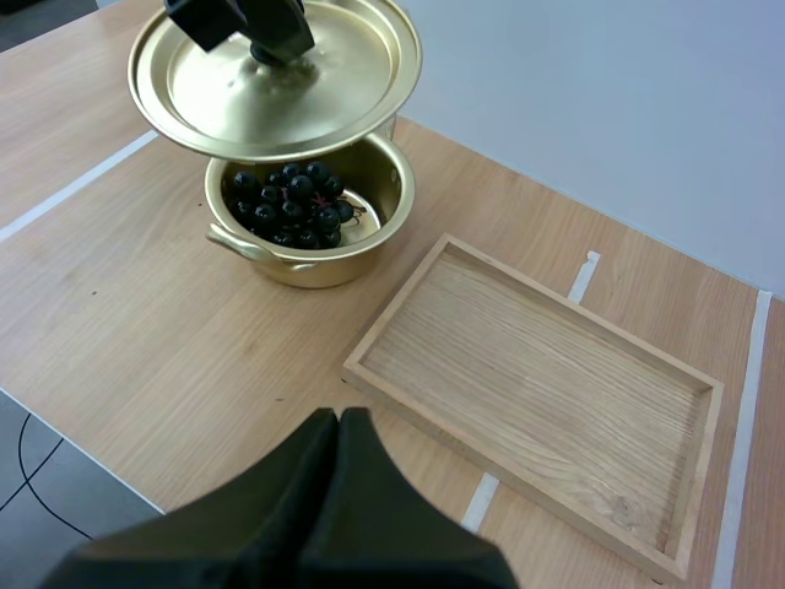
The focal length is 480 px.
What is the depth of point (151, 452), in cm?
32.2
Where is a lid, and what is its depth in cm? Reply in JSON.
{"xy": [245, 98], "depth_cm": 26.5}
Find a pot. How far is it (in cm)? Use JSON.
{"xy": [307, 264], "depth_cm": 34.9}
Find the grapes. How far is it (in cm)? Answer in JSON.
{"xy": [294, 204], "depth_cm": 38.2}
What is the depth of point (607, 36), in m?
0.381
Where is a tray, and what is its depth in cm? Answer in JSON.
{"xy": [528, 368], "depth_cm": 38.3}
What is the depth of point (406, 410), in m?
0.344
